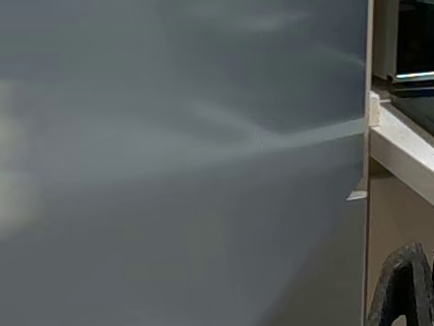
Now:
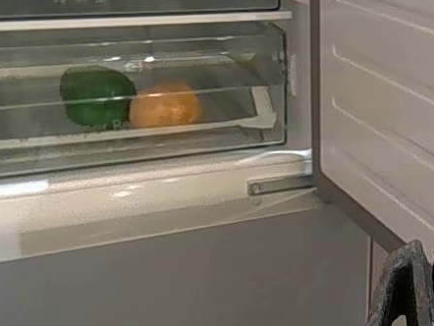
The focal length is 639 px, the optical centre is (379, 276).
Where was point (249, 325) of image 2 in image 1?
[245, 324]
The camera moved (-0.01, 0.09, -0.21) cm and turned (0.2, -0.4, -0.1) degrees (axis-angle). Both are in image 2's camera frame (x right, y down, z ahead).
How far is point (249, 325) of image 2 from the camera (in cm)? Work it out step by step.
Match in image 1: (245, 324)
Lens distortion: small
Corrected for the turn = (245, 324) rotated by (-0.2, 0.4, 0.1) degrees = (250, 326)
Shift in x = 250 − 249 = 1 px, too small to triangulate
Depth by eye ≈ 80.7 cm
